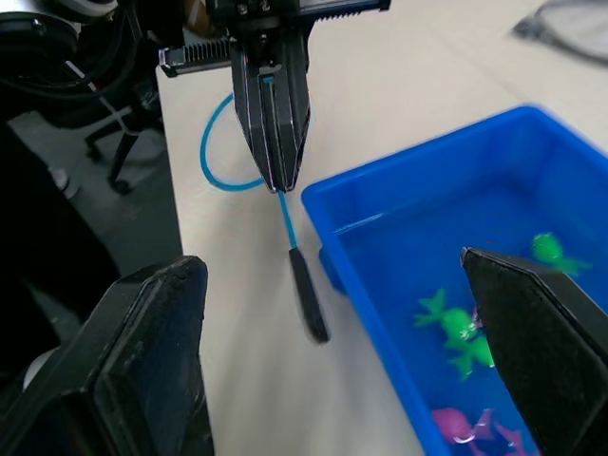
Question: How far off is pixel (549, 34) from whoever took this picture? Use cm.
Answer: 48.5cm

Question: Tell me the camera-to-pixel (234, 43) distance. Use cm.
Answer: 18.8cm

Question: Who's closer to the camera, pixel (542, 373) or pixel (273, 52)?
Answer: pixel (542, 373)

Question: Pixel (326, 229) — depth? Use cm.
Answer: 23.2cm

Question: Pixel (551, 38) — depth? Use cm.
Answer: 47.9cm

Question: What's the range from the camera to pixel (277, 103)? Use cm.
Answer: 18.1cm

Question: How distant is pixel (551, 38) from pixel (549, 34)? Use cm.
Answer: 1.0cm

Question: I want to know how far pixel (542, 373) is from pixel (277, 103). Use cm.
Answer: 15.3cm

